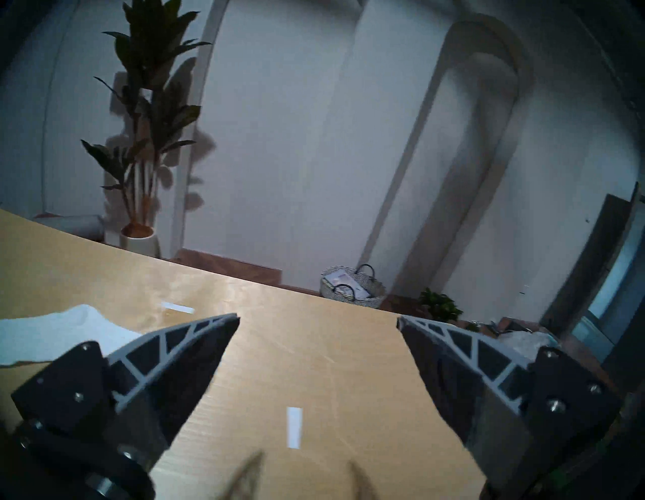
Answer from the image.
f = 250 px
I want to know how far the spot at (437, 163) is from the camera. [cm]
173.4 cm
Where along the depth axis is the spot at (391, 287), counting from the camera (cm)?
216.8 cm
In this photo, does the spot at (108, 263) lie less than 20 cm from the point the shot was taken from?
no
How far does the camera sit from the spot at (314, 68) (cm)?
140.8 cm
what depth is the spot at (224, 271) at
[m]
1.747 m
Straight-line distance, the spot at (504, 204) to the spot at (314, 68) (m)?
1.652 m
